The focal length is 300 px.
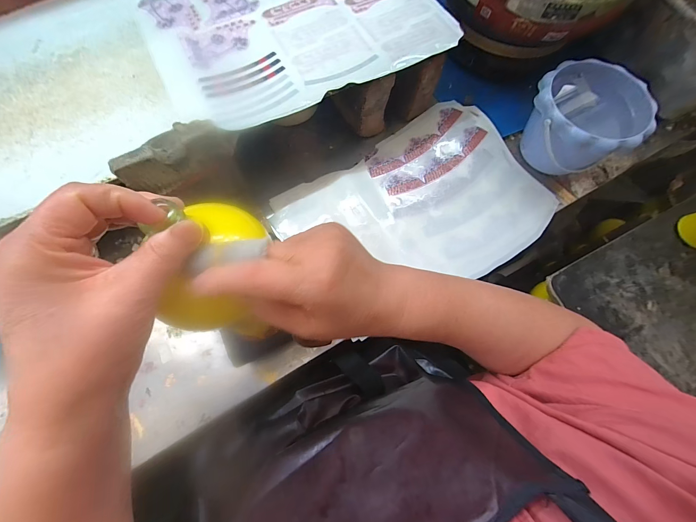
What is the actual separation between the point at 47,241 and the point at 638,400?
0.359 metres

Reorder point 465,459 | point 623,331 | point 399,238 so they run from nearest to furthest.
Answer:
point 465,459 < point 399,238 < point 623,331

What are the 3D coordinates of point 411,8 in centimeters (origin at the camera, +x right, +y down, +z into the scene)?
(9.4, -37.5, 44.8)

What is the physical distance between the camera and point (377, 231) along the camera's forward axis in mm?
478

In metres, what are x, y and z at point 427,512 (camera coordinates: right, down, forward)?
(0.049, 0.155, 0.187)

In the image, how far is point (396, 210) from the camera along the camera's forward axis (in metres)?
0.489

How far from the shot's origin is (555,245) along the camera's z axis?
1.042 metres

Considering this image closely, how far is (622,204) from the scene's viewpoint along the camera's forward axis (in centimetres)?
105.0

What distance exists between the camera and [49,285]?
0.148 m

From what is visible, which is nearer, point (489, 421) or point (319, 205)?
point (489, 421)

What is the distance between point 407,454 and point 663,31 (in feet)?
2.466

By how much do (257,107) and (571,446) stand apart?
44.7 centimetres

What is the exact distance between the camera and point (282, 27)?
1.439 feet

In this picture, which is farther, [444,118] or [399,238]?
[444,118]

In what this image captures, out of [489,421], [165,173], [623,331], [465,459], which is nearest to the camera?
[465,459]

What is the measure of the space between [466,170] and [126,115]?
50.2 centimetres

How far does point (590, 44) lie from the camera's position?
1.964 ft

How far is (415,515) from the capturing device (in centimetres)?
18.9

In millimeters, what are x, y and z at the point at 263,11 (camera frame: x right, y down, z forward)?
(-124, -372, 450)

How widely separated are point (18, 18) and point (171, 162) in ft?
1.269

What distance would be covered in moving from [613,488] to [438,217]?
0.384 metres

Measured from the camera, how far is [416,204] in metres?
0.495

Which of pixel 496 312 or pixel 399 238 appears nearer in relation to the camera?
pixel 496 312
